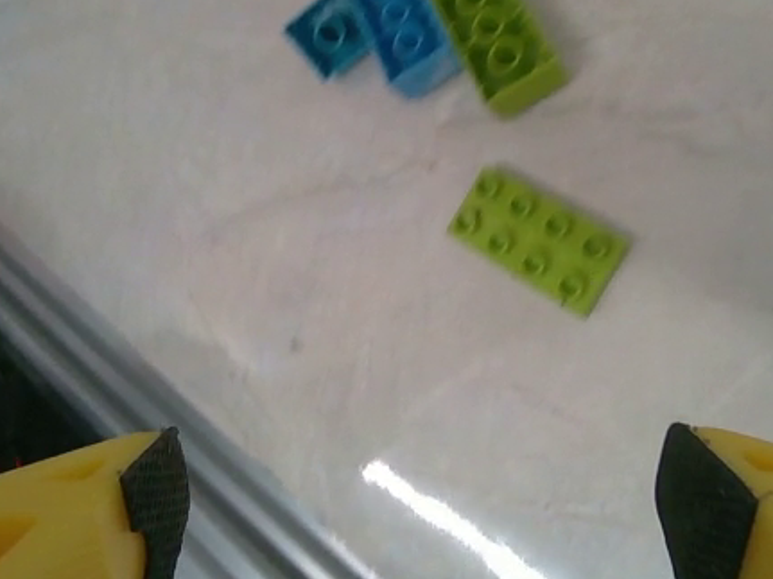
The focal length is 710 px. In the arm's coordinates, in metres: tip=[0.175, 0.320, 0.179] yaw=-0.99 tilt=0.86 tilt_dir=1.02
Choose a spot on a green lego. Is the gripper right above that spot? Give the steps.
Green lego: pixel (528, 230)
Spot straight below the gripper: (641, 436)
Error right in the picture ≈ -0.032 m
Error up in the picture ≈ 0.074 m
Picture right, in the arm's axes = (cos(yaw), sin(yaw)) = (cos(-0.99), sin(-0.99)) = (0.549, -0.836)
Picture up, in the arm's axes = (-sin(yaw), cos(yaw)) = (0.836, 0.549)
Move = error right × picture right + error up × picture up = -0.032 × (0.549, -0.836) + 0.074 × (0.836, 0.549) = (0.044, 0.067) m
Goal = tip + move = (0.175, 0.320) + (0.044, 0.067) = (0.219, 0.387) m
Length of the move = √(0.044² + 0.067²) = 0.080 m
Lined up (within 0.02 m)? 0.080 ≥ 0.02, so no
